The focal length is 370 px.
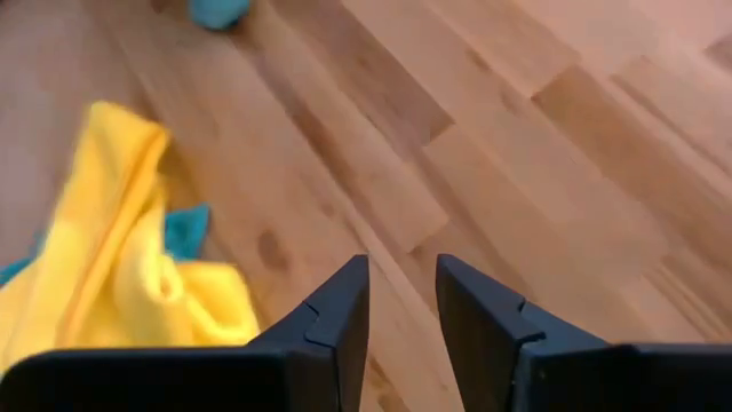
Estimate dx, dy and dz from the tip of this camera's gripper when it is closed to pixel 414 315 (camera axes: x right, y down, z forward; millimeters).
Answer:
(14, 47, 115)

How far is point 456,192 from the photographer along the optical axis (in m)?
0.236

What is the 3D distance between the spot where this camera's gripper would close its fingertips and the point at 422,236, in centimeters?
12.7

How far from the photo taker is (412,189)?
0.244m

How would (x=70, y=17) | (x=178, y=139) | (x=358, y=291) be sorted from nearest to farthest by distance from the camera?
(x=358, y=291), (x=178, y=139), (x=70, y=17)

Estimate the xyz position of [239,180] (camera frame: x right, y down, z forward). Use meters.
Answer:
(-0.100, -0.020, 0.277)

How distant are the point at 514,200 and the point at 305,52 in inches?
7.61

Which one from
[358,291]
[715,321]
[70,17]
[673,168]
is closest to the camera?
[358,291]

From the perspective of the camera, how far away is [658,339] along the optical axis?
0.193 meters

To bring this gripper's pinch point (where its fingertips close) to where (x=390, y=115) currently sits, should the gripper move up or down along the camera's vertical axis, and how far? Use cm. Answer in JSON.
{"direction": "up", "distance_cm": 8.3}

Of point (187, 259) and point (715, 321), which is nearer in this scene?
point (715, 321)

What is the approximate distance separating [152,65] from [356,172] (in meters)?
0.222

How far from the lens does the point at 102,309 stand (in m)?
0.226

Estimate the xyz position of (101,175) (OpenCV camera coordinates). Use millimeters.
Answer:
(-192, -22, 259)

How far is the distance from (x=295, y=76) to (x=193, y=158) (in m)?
0.103

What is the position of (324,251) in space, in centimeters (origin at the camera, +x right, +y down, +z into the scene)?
(-3.3, 3.0, 24.8)

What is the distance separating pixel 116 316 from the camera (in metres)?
0.223

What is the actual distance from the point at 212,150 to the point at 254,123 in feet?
0.132

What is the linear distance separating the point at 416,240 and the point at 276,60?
18.5cm

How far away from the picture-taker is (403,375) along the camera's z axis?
0.218m

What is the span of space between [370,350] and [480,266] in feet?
0.277

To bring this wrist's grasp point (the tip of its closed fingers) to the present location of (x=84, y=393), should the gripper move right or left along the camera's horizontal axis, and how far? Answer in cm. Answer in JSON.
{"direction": "left", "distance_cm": 3.8}

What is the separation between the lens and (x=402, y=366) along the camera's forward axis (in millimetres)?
219

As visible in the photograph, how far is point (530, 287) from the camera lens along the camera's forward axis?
213 mm

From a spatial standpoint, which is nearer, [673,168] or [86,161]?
[673,168]

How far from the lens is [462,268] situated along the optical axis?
0.311 ft

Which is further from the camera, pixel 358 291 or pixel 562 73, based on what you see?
pixel 562 73
